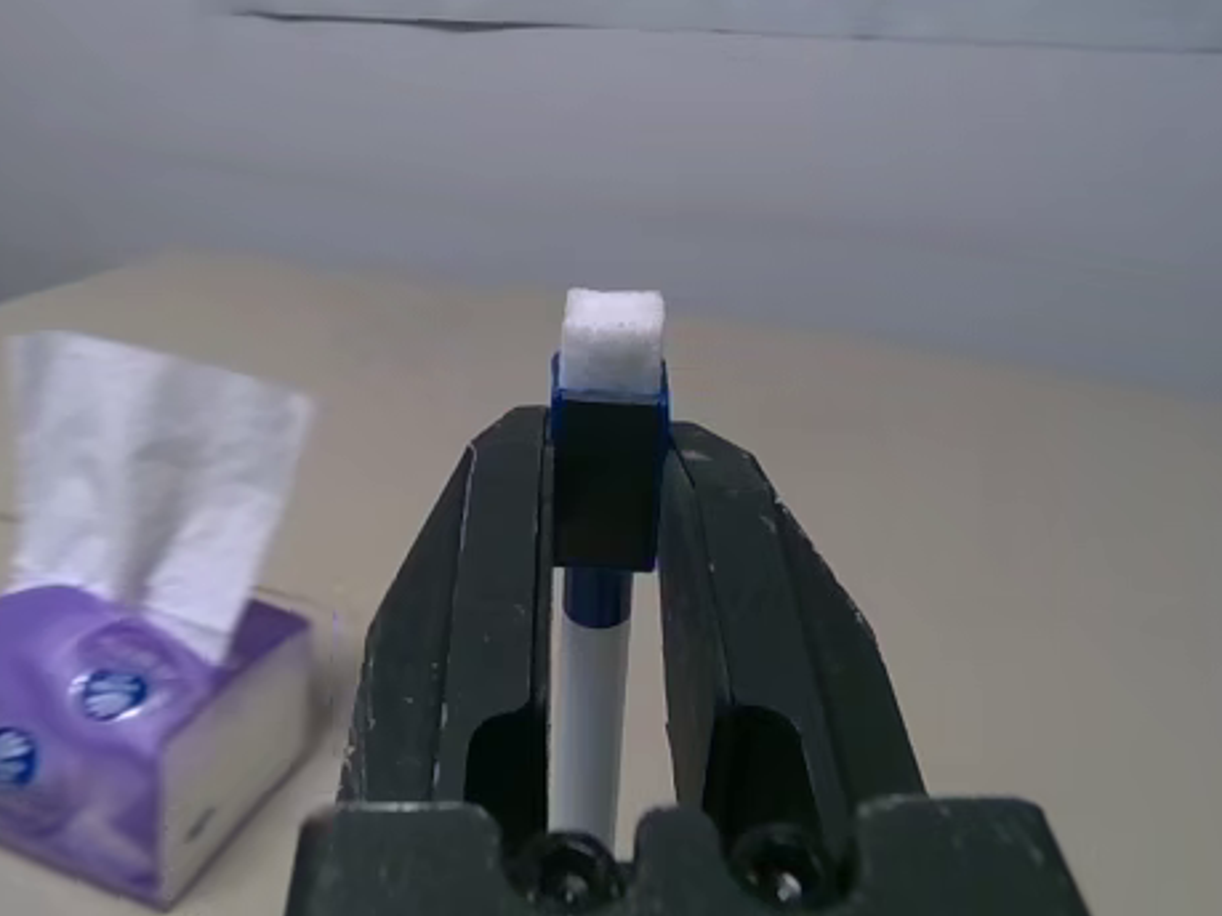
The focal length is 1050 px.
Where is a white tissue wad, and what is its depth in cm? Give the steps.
Pixel: (158, 459)
Edge pixels: (17, 454), (272, 531)
Size in the image = √((272 − 17)² + (531 − 454)²) = 266 px
Real size ≈ 9.7 cm
Distance = focal length × real size / size in the image = 1050 × 9.7 / 266 = 38.3 cm
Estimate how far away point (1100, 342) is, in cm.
116.6
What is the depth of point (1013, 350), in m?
1.206
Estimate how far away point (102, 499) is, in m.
0.367
